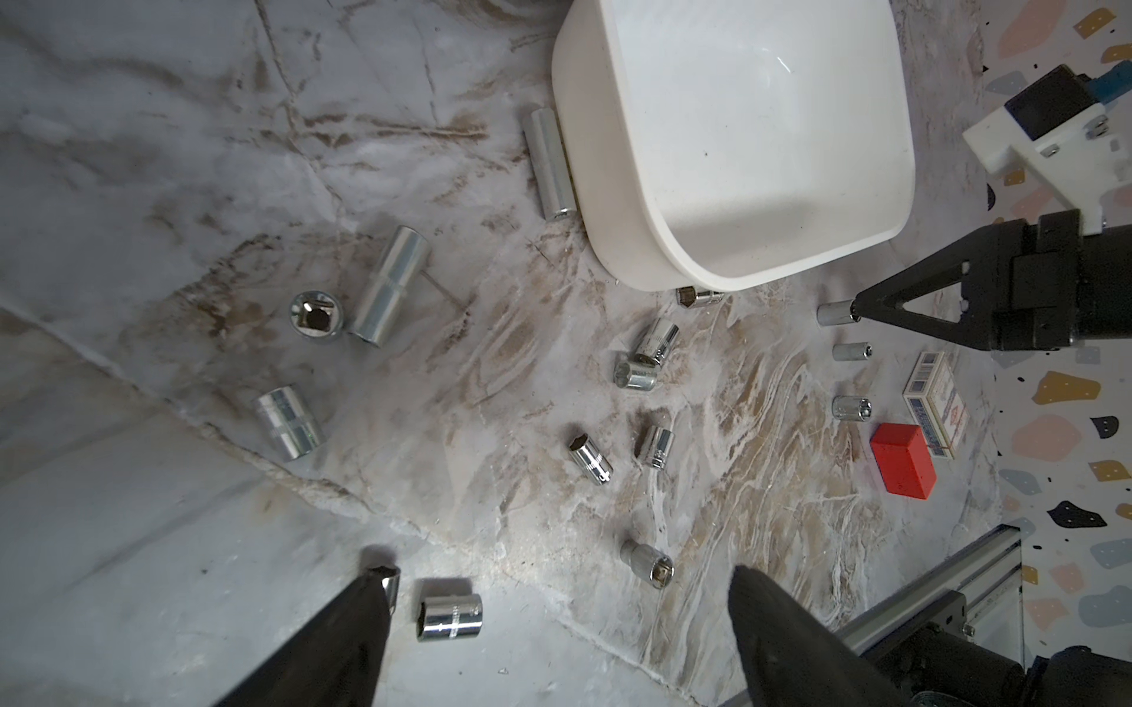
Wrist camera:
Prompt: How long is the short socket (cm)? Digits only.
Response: 2.8

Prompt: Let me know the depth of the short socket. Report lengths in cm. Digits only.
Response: 17.0

